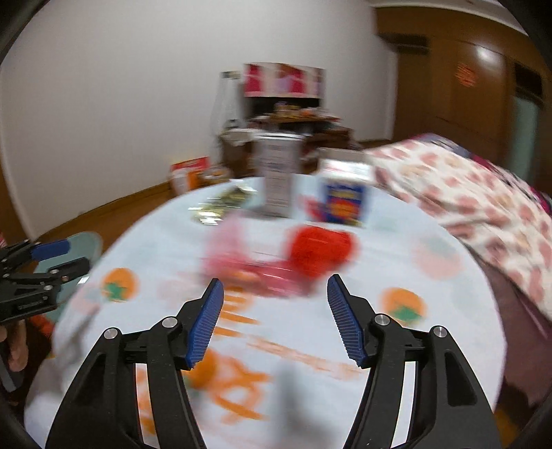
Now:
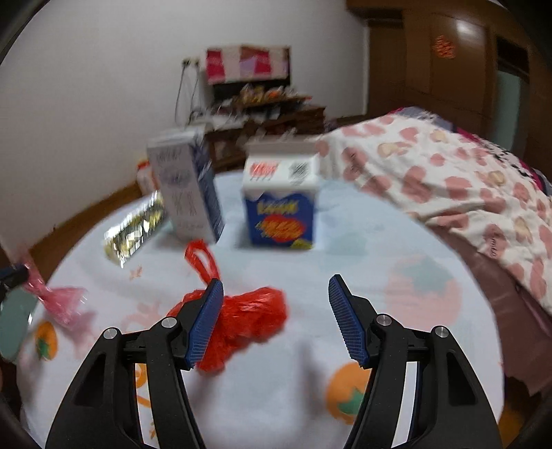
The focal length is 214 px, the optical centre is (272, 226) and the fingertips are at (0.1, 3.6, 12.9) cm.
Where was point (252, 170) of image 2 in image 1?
[330, 168]
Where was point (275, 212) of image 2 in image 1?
[343, 197]
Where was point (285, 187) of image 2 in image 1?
[352, 180]
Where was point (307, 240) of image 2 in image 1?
[359, 219]
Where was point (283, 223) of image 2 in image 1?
[346, 206]
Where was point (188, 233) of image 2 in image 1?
[274, 208]
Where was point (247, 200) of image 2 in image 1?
[328, 186]
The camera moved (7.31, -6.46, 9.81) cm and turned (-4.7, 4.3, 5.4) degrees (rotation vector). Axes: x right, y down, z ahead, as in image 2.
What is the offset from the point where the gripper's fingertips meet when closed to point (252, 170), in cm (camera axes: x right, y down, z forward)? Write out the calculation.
Match in image 1: (330, 168)
Lens distortion: too large to triangulate
Depth ≈ 20.3 cm
Right of the camera = (x − centre x) × depth ÷ focal length = (252 − 272) × 20.3 ÷ 214 = -1.9 cm
Down from the camera = (y − centre y) × depth ÷ focal length = (170 − 226) × 20.3 ÷ 214 = -5.3 cm
Offset = (right, down, depth) − fingertips = (-1.9, -5.3, 20.3) − (0.1, 3.6, 12.9) = (-2.0, -8.9, 7.4) cm
Is that point where the fingertips would close? no
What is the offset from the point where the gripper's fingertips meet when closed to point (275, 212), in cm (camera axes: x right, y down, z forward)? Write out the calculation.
Match in image 1: (343, 197)
Lens distortion: small
Corrected for the turn = (343, 197) rotated by (4.7, -4.3, -5.4) degrees = (323, 174)
Shift in x = 323 − 275 = 48 px
Pixels from centre = 323 − 272 = 51 px
Depth = (focal length × move right − pixels from centre × move ahead) ÷ shift = (214 × 7.31 − 51 × 9.81) ÷ 48 = (1564.34 − 500.31) ÷ 48 = 1064.03 ÷ 48 = 22.2 cm
Right of the camera = (x − centre x) × depth ÷ focal length = (275 − 272) × 22.2 ÷ 214 = 0.3 cm
Down from the camera = (y − centre y) × depth ÷ focal length = (212 − 226) × 22.2 ÷ 214 = -1.5 cm
Offset = (right, down, depth) − fingertips = (0.3, -1.5, 22.2) − (0.1, 3.6, 12.9) = (0.2, -5.1, 9.3) cm
Is that point where the fingertips would close? no
